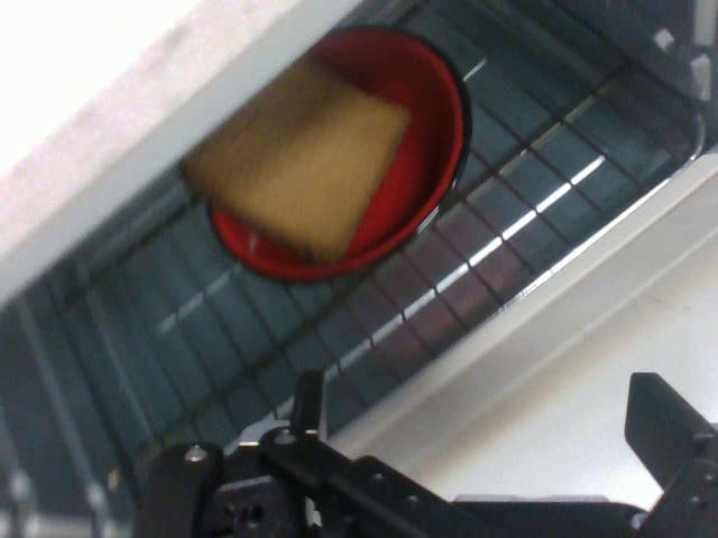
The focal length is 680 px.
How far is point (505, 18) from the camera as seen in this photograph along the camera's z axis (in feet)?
1.524

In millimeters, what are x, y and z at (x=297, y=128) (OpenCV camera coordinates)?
(-39, -87, 423)

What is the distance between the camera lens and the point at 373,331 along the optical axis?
40.6 centimetres

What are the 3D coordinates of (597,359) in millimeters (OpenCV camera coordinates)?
(128, 49, 368)

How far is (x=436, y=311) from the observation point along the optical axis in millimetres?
399

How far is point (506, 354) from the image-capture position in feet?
1.210

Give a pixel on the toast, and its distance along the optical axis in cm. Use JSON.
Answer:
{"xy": [297, 163], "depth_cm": 42.1}

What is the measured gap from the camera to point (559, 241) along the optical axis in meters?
0.390

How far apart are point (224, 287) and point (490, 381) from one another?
0.622ft

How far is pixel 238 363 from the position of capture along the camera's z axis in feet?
1.408

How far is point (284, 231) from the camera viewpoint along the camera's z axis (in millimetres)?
419

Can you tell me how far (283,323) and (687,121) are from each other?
0.868 feet

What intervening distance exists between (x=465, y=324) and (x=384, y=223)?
8.2cm

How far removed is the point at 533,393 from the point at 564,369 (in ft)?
0.071

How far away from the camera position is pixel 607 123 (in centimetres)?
41.0
